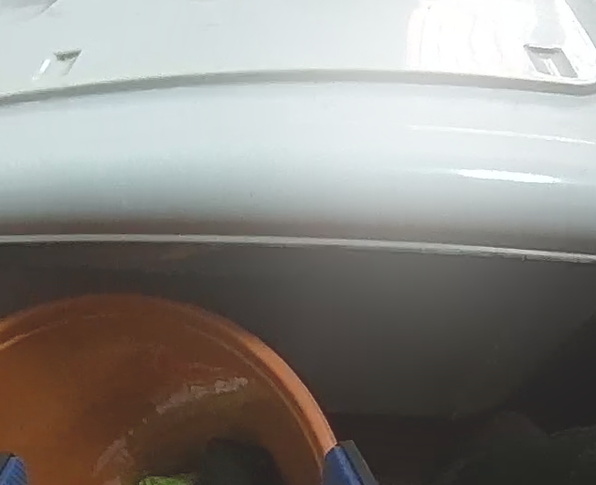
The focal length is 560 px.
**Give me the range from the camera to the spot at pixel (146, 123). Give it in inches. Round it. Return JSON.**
{"estimate_in": 8}

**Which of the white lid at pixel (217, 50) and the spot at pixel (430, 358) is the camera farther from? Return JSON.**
{"estimate": "spot at pixel (430, 358)"}

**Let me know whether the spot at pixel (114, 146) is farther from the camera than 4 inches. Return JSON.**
{"estimate": true}

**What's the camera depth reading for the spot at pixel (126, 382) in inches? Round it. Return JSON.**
{"estimate_in": 12}

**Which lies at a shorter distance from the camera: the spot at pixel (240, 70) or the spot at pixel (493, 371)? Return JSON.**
{"estimate": "spot at pixel (240, 70)"}

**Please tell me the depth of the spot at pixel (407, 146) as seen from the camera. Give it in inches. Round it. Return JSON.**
{"estimate_in": 7}

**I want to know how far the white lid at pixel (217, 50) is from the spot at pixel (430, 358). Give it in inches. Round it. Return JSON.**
{"estimate_in": 10}

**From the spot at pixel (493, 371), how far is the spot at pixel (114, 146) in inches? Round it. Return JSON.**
{"estimate_in": 12}

